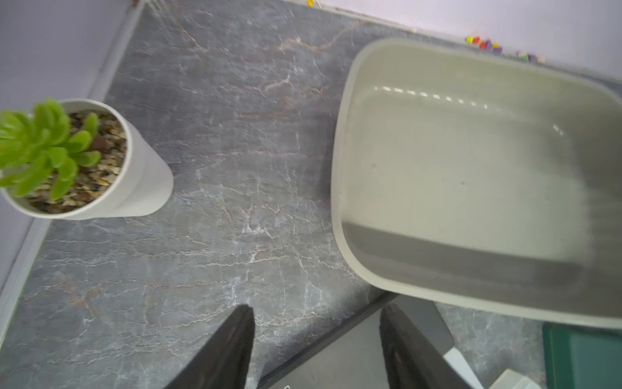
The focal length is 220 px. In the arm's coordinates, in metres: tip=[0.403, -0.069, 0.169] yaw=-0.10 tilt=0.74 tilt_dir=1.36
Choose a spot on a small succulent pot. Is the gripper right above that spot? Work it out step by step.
Small succulent pot: at (134, 189)
Going straight down, the gripper lands at: (298, 278)
Gap right in the image ≈ -0.144 m
Gap up in the image ≈ 0.074 m
Image right, in the arm's axes = (cos(yaw), sin(yaw)) = (cos(-0.10), sin(-0.10)) = (0.995, -0.100)
Image up, in the arm's axes = (-sin(yaw), cos(yaw)) = (0.100, 0.995)
Move = gap right × image right + gap up × image up = -0.144 × (0.995, -0.100) + 0.074 × (0.100, 0.995) = (-0.136, 0.088) m
Target = tip + move = (0.403, -0.069) + (-0.136, 0.088) = (0.267, 0.019) m
Distance to move = √((-0.136)² + 0.088²) = 0.162 m
Lined up (within 0.02 m)? 0.162 ≥ 0.02, so no
